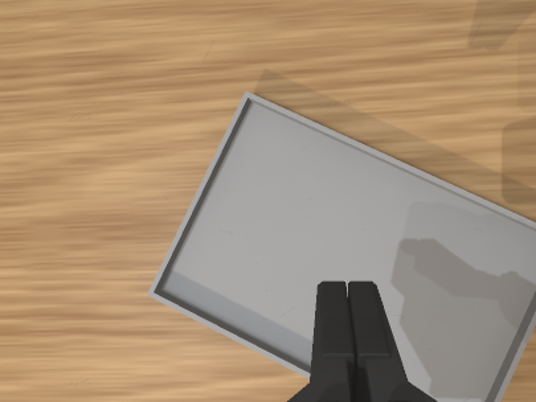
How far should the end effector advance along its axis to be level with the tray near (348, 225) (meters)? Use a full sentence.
For the fingertips to be even with the tray near (348, 225), the arm must advance 0.100 m.
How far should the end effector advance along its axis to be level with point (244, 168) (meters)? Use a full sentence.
For the fingertips to be even with point (244, 168), the arm must advance 0.120 m.
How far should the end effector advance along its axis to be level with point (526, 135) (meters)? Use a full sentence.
For the fingertips to be even with point (526, 135), the arm must advance 0.119 m.
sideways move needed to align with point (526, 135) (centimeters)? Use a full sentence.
The TCP must translate sideways to align with point (526, 135), by 11.7 cm right.
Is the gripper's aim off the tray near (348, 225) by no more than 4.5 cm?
yes
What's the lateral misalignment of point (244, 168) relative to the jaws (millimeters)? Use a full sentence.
The sideways correction needed to align the end effector with point (244, 168) is 55 mm left.
